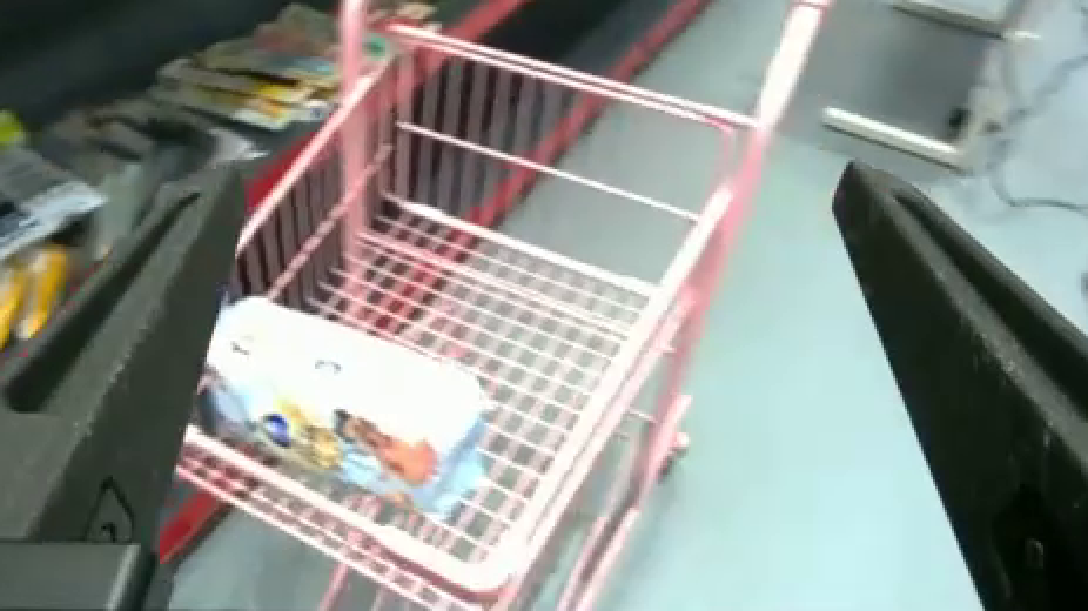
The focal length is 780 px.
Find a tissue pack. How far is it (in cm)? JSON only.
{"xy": [367, 412], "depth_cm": 57.0}
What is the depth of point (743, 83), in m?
1.97
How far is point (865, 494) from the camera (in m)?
1.24
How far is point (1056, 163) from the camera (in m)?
1.75
